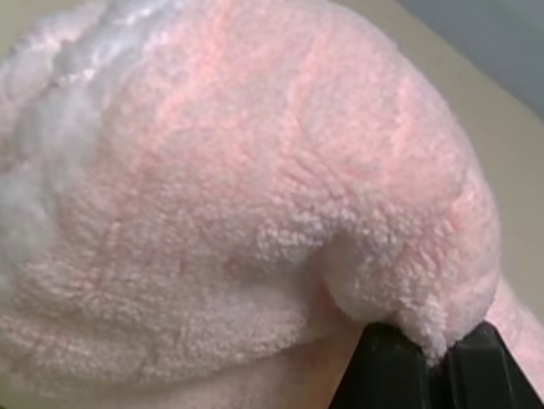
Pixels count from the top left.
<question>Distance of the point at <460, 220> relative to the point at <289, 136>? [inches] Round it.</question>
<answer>Approx. 1 inch.</answer>
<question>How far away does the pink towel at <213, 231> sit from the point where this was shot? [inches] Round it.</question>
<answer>Approx. 4 inches.</answer>
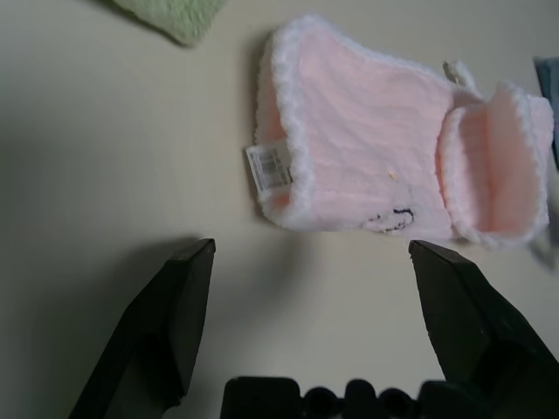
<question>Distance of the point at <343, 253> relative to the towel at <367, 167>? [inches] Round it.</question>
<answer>Approx. 2 inches.</answer>
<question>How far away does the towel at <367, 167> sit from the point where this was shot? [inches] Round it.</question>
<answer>Approx. 7 inches.</answer>
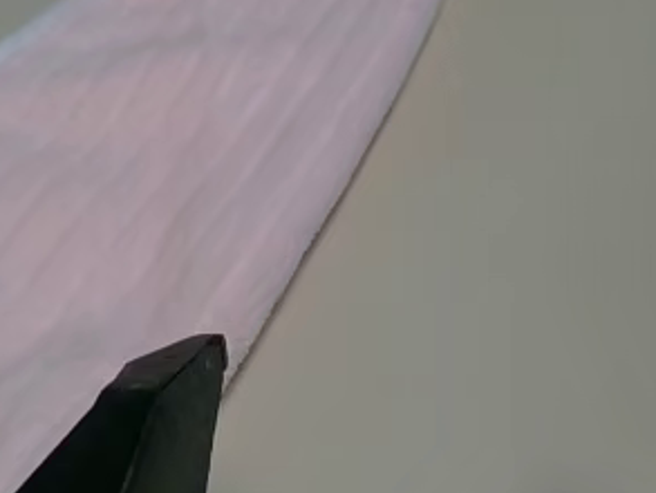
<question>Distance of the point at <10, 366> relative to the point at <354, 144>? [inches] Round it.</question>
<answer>Approx. 4 inches.</answer>
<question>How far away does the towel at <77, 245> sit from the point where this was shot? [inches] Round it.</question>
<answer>Approx. 9 inches.</answer>
